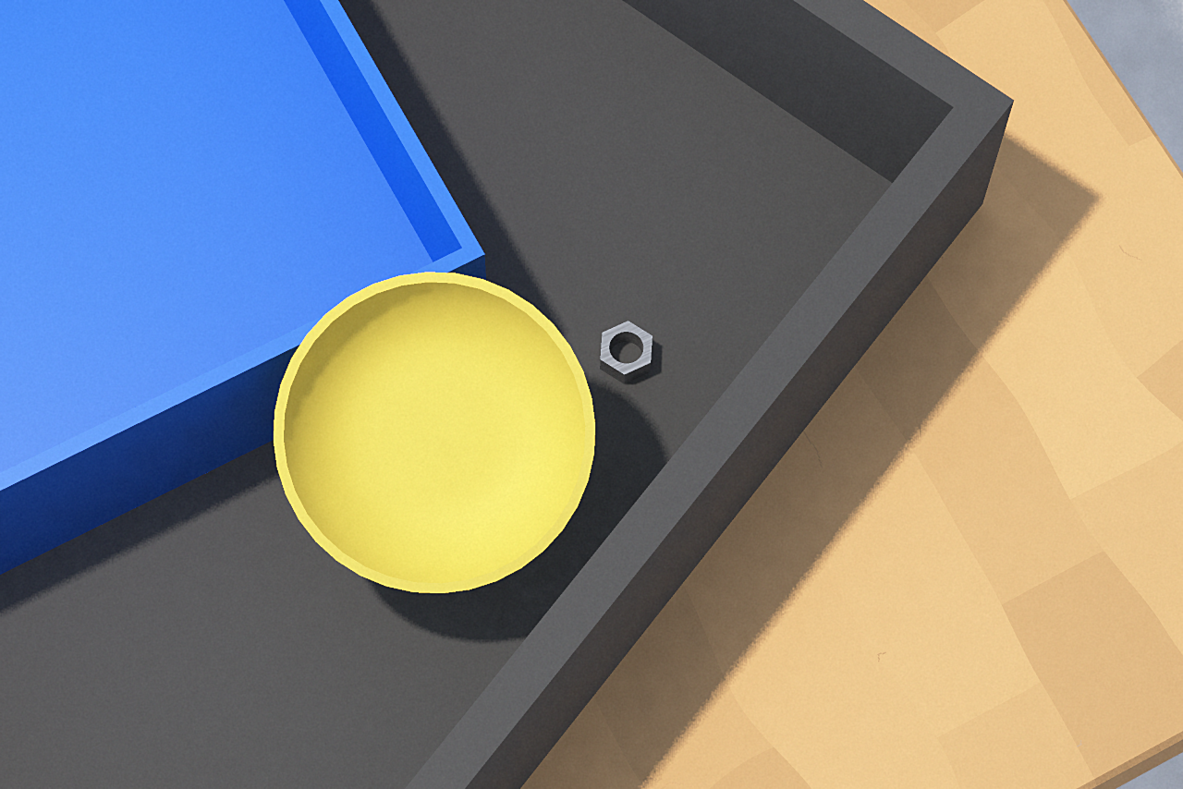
Tell me how far into the scene the nut sits, measured from the camera. roughly 38.3 inches
Determine whether the bowl is narrower than 3 inches. no
I want to know how far the bowl is from the camera. roughly 36.3 inches
Measure the width of the nut from the image. roughly 0.6 inches
Find the real distance, not the image one, between the nut @ (x=620, y=336) and the bowl @ (x=434, y=432). roughly 3.2 inches
